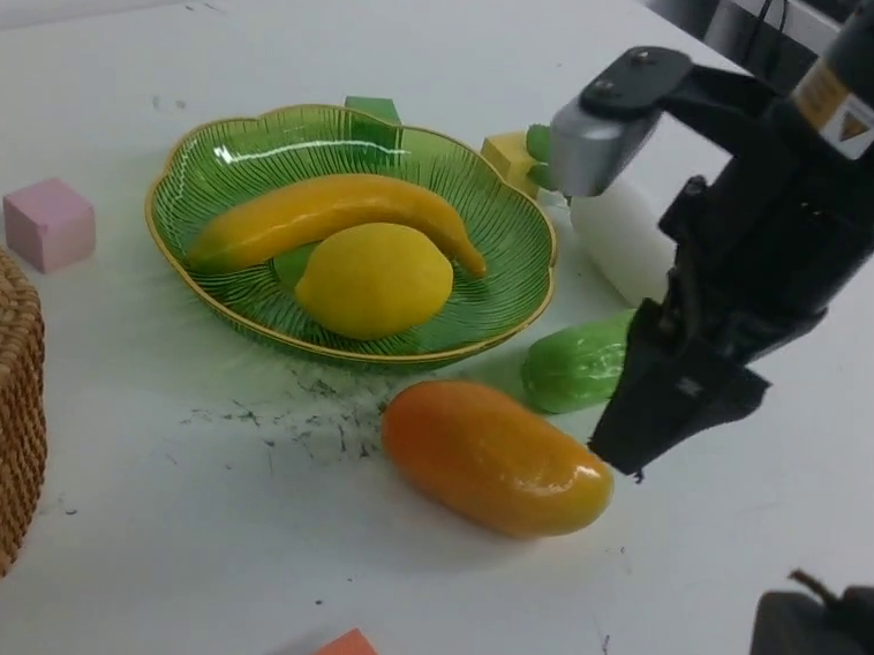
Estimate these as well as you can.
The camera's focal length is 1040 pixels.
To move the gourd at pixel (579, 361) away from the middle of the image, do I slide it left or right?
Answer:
Right.
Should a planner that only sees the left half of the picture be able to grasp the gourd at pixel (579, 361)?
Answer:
No.
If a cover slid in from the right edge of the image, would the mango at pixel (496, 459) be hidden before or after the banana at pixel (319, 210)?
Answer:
Before.
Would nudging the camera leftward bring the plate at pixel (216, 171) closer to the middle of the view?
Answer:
Yes.
